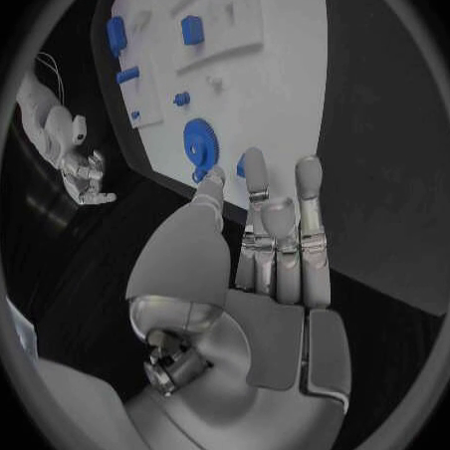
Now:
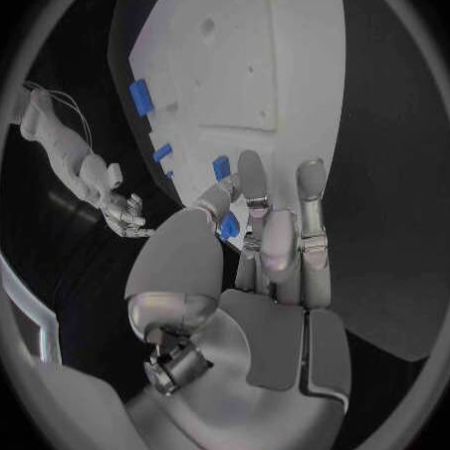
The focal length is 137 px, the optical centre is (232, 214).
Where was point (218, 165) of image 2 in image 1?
[186, 26]
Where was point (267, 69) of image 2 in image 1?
out of view
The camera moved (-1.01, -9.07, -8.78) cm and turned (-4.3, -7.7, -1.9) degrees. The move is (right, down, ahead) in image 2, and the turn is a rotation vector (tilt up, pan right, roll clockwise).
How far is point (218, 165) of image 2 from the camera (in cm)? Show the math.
Same point in image 1: (186, 26)
Lens distortion: too large to triangulate
Estimated depth: about 15.1 cm
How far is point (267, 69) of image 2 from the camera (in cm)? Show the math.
Same point in image 1: out of view, so can't triangulate
Estimated depth: about 8.4 cm
